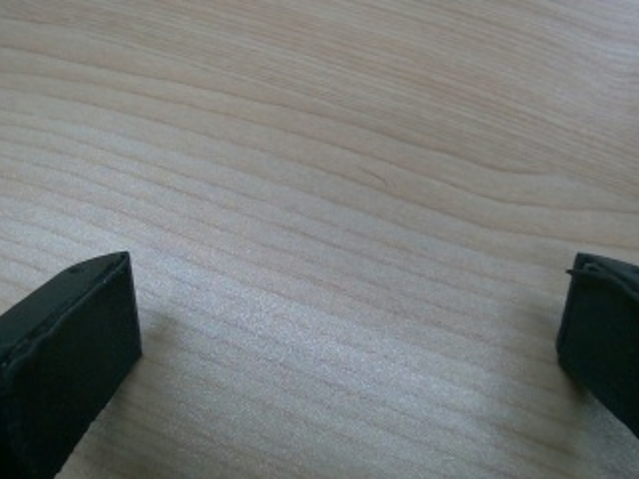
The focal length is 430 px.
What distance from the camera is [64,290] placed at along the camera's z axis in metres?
0.07

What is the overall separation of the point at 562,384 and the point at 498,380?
0.01 meters

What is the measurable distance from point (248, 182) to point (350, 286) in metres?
0.04

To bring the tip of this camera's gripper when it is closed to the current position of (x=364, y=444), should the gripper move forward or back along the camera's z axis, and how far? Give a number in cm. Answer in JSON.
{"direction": "back", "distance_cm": 2.4}

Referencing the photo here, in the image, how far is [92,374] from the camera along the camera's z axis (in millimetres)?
72

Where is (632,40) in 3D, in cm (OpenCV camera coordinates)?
(10.2, -6.5, 14.3)

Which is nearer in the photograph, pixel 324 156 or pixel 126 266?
pixel 126 266

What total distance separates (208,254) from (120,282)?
1.13 inches

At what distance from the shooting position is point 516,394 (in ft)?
0.31

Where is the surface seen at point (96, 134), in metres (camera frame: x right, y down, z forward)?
(-0.064, -0.030, 0.122)

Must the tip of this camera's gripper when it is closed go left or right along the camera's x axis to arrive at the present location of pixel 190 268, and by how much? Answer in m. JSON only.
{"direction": "left", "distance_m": 0.037}

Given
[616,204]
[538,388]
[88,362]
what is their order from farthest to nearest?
[616,204]
[538,388]
[88,362]

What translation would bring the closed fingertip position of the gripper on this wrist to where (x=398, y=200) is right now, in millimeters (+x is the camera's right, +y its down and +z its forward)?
(15, -19, 2)

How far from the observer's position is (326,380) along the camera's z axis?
9.4cm

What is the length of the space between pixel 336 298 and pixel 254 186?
0.04 m

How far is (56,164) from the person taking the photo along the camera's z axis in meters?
0.12

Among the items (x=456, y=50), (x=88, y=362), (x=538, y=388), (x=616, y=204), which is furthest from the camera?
(x=456, y=50)

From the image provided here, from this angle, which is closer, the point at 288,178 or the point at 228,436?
the point at 228,436

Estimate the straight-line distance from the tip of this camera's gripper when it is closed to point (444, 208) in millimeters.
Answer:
31

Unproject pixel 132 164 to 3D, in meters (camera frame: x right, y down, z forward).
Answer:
(-0.051, -0.021, 0.118)

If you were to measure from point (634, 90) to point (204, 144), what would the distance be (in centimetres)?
13.0

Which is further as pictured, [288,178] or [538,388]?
[288,178]

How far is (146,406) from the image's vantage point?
0.09m

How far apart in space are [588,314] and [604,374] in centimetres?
1.0

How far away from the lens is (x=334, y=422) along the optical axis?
3.54 inches

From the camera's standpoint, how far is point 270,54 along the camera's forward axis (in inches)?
5.41

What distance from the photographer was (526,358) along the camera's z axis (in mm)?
97
